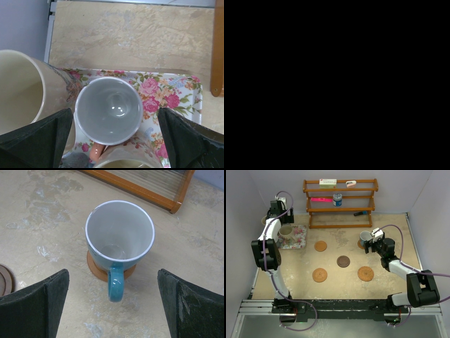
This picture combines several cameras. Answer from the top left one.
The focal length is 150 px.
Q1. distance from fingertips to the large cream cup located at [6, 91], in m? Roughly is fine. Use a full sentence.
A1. Measured from the fingertips, the large cream cup located at [6, 91] is 0.15 m away.

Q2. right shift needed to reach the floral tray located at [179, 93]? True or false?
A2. True.

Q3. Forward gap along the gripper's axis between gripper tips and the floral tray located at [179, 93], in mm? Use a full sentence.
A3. Along where the gripper points, the separation between its tips and the floral tray located at [179, 93] is 91 mm.

